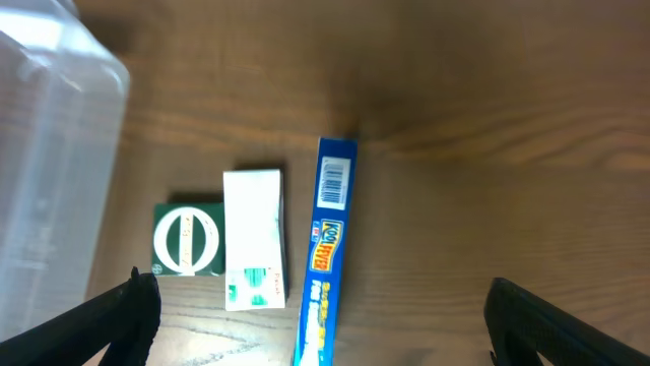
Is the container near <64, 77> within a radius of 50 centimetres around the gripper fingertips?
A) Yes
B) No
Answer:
A
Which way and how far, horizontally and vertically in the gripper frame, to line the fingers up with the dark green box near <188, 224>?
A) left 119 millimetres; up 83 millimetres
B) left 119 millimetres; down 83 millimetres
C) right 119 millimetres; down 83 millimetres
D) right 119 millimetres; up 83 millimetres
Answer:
B
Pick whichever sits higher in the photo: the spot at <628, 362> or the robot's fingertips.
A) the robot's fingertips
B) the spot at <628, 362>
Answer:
A
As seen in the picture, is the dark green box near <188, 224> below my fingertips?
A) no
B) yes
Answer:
A
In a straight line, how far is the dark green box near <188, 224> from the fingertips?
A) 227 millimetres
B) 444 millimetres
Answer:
A
